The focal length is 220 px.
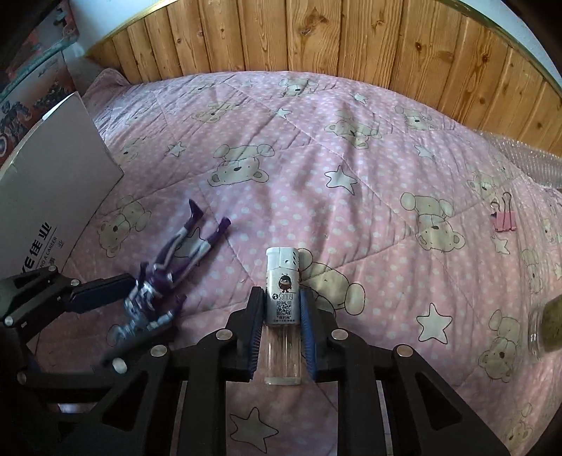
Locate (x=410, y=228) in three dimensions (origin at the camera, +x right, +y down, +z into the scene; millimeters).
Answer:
(99, -7, 143)

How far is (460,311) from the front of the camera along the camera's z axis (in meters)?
0.108

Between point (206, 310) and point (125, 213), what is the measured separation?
5.07 inches

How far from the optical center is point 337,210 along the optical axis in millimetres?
153

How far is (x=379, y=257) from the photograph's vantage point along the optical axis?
0.134 m

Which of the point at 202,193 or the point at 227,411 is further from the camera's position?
the point at 202,193

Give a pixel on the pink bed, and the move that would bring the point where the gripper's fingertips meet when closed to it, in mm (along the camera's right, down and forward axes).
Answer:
(351, 147), offset (68, -124, 60)

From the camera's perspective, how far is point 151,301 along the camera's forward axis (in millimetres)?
112

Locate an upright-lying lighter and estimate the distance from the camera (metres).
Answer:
(283,291), 0.117 metres

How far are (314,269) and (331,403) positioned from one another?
83 mm

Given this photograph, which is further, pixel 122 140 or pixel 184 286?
pixel 122 140

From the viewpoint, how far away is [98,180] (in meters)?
0.161

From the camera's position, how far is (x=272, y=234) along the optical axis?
0.145 metres

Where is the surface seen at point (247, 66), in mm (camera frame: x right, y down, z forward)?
(-65, -337, 322)

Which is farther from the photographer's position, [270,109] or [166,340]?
[270,109]

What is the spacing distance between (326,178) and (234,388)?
0.164 metres

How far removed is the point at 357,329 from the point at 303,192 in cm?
10.4

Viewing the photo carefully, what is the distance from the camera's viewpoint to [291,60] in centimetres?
28.9

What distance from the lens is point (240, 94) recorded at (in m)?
0.265
